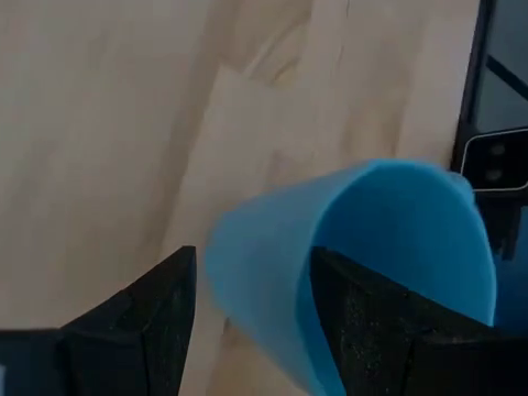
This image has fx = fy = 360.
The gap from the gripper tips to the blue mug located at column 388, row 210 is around 7.0 centimeters.
